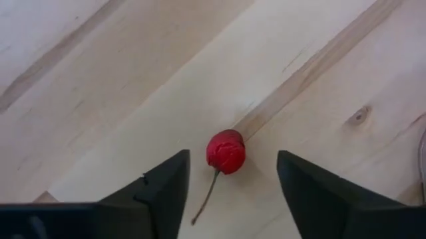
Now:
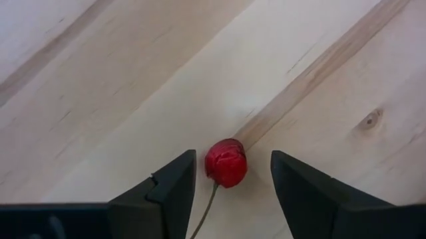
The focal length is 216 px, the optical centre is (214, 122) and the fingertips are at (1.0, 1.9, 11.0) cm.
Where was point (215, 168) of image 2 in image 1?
[216, 156]
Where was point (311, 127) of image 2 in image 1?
[305, 121]
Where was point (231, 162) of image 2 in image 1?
[231, 151]
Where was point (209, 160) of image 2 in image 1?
[210, 149]
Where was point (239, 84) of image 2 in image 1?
[238, 80]
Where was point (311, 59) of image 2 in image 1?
[306, 58]
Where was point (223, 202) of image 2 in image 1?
[224, 187]
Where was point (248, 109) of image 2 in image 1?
[246, 103]
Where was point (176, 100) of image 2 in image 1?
[179, 95]
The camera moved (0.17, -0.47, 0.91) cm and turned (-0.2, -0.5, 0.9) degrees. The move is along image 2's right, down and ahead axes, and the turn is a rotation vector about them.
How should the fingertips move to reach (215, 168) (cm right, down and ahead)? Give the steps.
Match in image 1: (216, 156)
Lens distortion: small
Corrected for the turn = (216, 156) rotated by (0.2, 0.5, -0.9) degrees = (218, 155)
Disparity in y = 155 - 168 = -13 px
Pixels from centre = 155 - 122 = 33 px
Depth = (focal length * move down - pixels from centre * move ahead) / disparity = (216 * (-0.47) - 33 * 0.91) / (-13) = (-101.52 - 30.03) / (-13) = -131.55 / (-13) = 10.1 cm
Right of the camera = (x - centre x) * depth / focal length = (215 - 214) * 10.1 / 216 = 0.0 cm
Down from the camera = (y - centre y) * depth / focal length = (168 - 122) * 10.1 / 216 = 2.2 cm
From the fingertips = (right, down, depth) - fingertips = (0.0, 2.2, 10.1) - (1.0, 1.9, 11.0) = (-1.0, 0.3, -0.9) cm
Between the fingers? yes
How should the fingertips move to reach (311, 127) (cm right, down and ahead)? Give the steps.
Match in image 1: (305, 121)
Lens distortion: small
Corrected for the turn = (305, 121) rotated by (0.2, 0.5, -0.9) degrees = (307, 119)
Disparity in y = 119 - 127 = -8 px, too small to triangulate
Depth: about 12.0 cm
Right of the camera = (x - centre x) * depth / focal length = (311 - 214) * 12.0 / 216 = 5.4 cm
Down from the camera = (y - centre y) * depth / focal length = (127 - 122) * 12.0 / 216 = 0.3 cm
From the fingertips = (right, down, depth) - fingertips = (5.4, 0.3, 12.0) - (1.0, 1.9, 11.0) = (4.4, -1.6, 1.0) cm
Between the fingers? no
